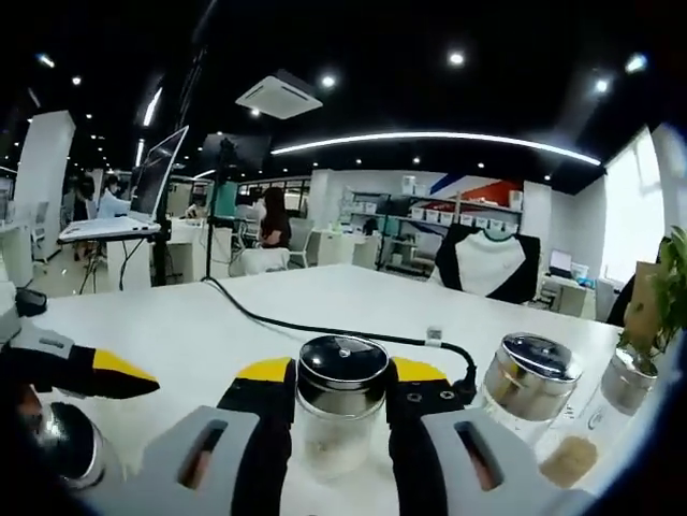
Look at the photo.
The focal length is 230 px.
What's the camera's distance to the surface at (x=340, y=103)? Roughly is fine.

298 cm.

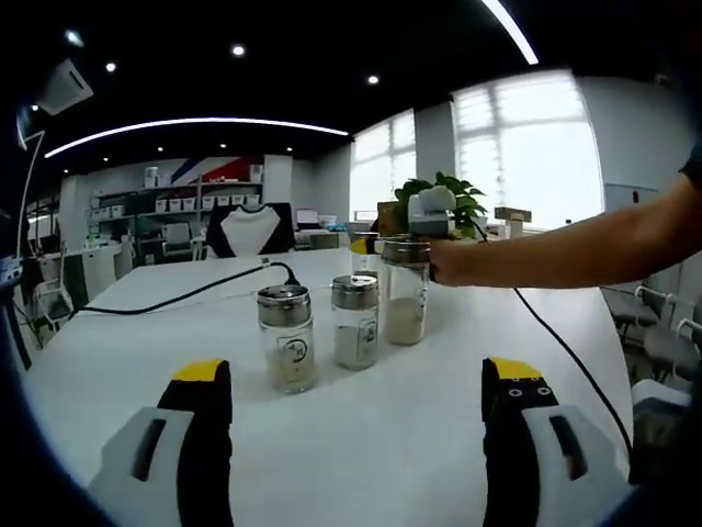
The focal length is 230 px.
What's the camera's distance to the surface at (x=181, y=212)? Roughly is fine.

359 cm.

